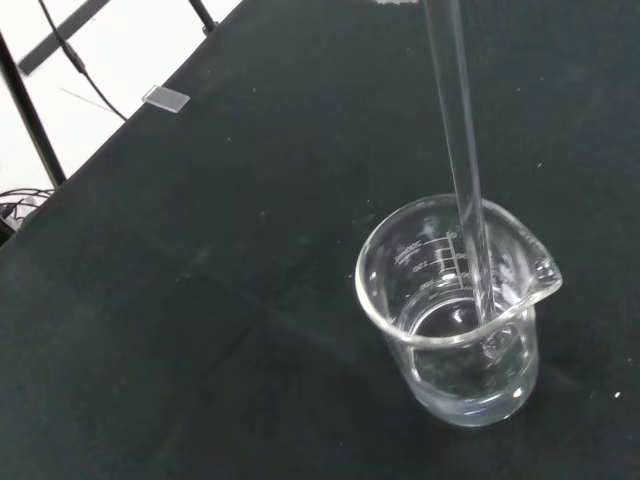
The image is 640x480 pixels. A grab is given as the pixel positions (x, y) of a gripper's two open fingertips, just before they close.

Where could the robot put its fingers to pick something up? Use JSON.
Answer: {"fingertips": [[355, 321], [571, 270]]}

